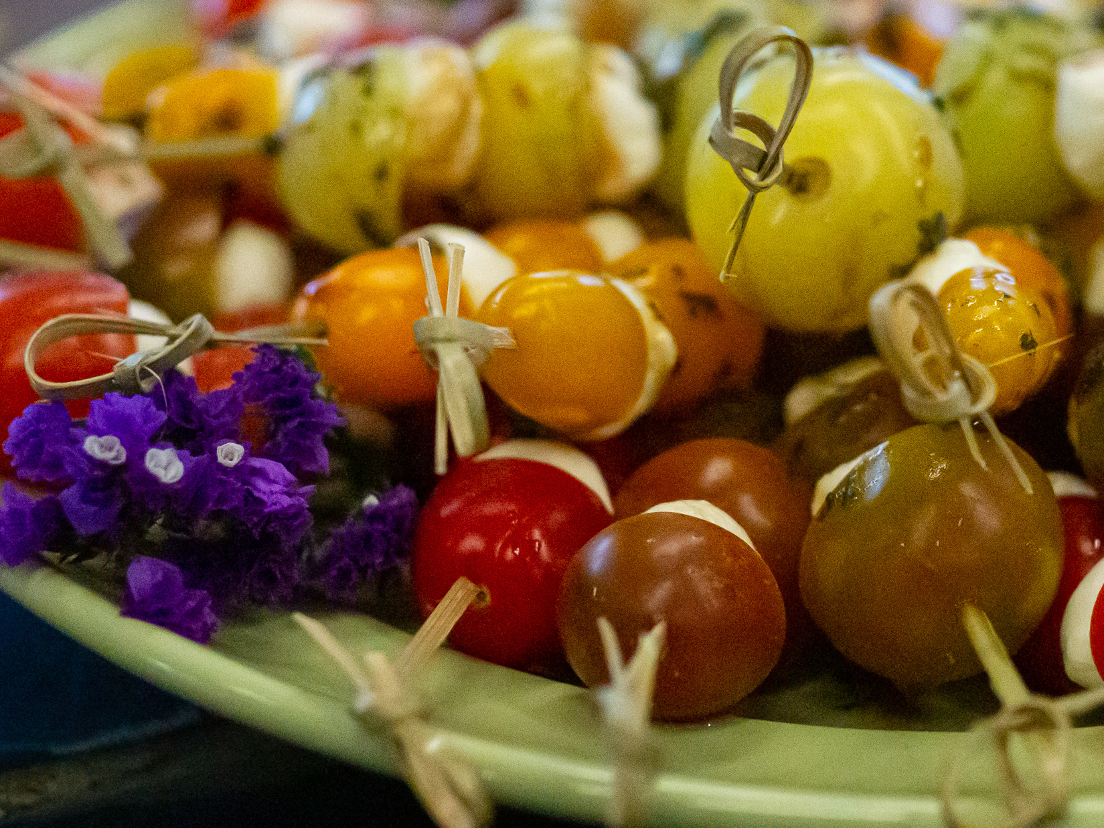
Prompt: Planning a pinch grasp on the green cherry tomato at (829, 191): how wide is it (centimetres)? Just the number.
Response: 2.7

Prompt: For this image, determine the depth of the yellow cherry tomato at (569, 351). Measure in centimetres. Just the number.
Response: 23.0

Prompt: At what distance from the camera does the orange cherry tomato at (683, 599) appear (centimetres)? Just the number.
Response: 21.0

